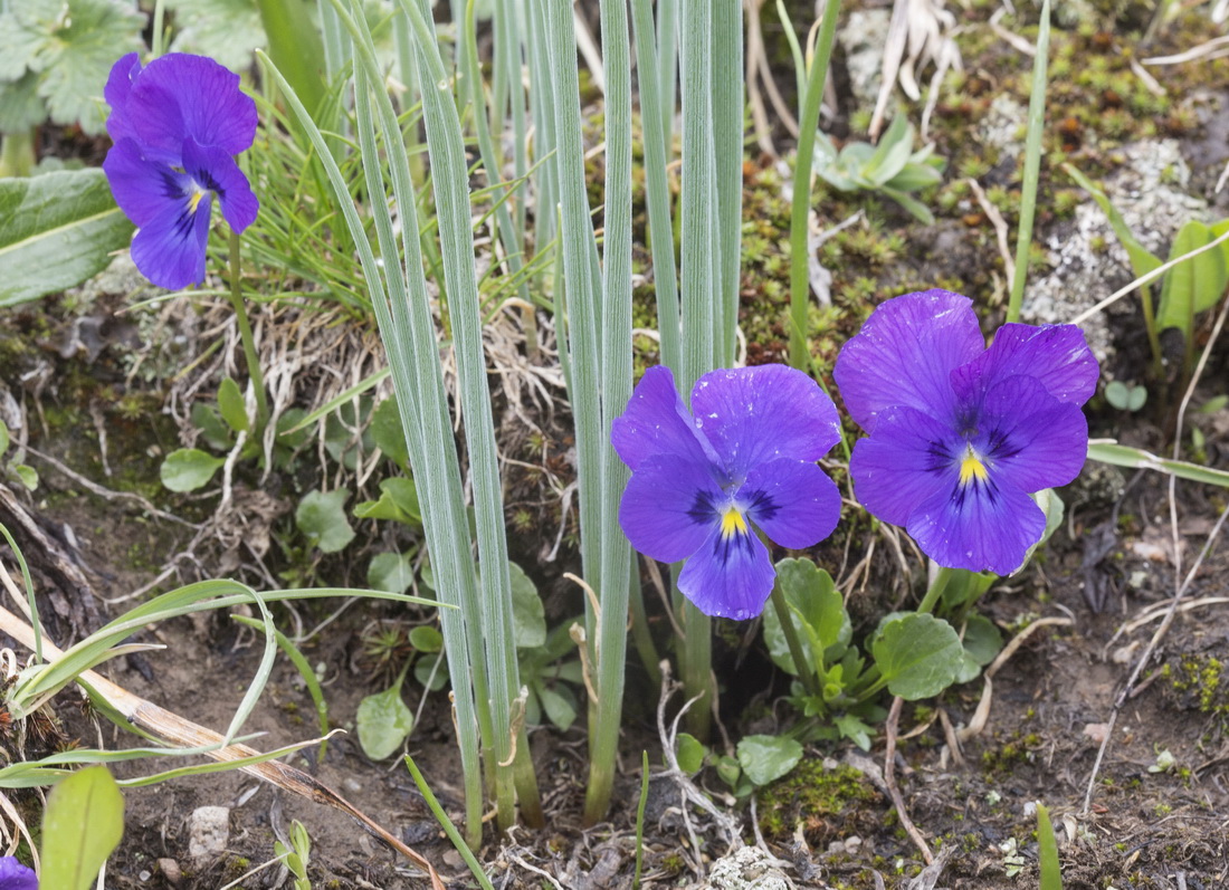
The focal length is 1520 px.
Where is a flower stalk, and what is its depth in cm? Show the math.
Position in the image: (247, 332)
Opposite edges: (230, 231), (262, 432)
Size in the image = sqrt((262 - 230)**2 + (432 - 231)**2) = 204 px
True size ~ 3.1 cm
Depth = focal length * true size / size in the image = 1520 * 3.1 / 204 = 23.1 cm
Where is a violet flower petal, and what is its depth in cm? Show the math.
Position in the image: (908, 355)
Opposite edges: (846, 404), (971, 306)
Size in the image = sqrt((971 - 846)**2 + (404 - 306)**2) = 159 px
True size ~ 2.0 cm
Depth = focal length * true size / size in the image = 1520 * 2.0 / 159 = 19.1 cm
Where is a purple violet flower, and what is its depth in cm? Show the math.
Position in the image: (963, 424)
Opposite edges: (922, 293), (1010, 572)
Size in the image = sqrt((1010 - 922)**2 + (572 - 293)**2) = 293 px
True size ~ 3.6 cm
Depth = focal length * true size / size in the image = 1520 * 3.6 / 293 = 18.7 cm
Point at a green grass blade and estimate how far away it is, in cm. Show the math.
Position in the image: (428, 457)
Opposite edges: (274, 70), (477, 838)
Size in the image = sqrt((477 - 274)**2 + (838 - 70)**2) = 794 px
True size ~ 10.4 cm
Depth = focal length * true size / size in the image = 1520 * 10.4 / 794 = 19.9 cm
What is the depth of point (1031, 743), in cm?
22.6
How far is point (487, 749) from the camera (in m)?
0.211
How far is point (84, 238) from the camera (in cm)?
24.6
